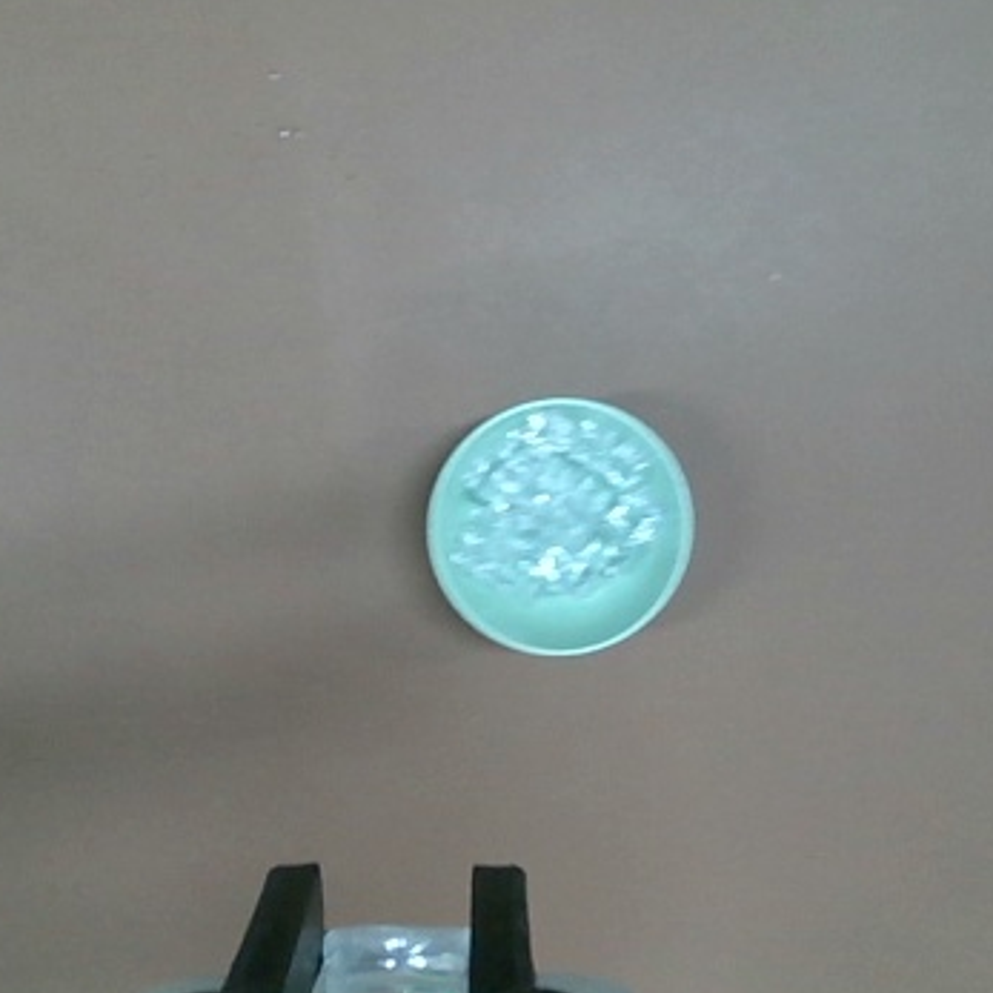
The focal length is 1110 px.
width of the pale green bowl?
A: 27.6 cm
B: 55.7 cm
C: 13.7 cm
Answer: C
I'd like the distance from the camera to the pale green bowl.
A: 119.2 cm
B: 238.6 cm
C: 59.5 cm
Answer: C
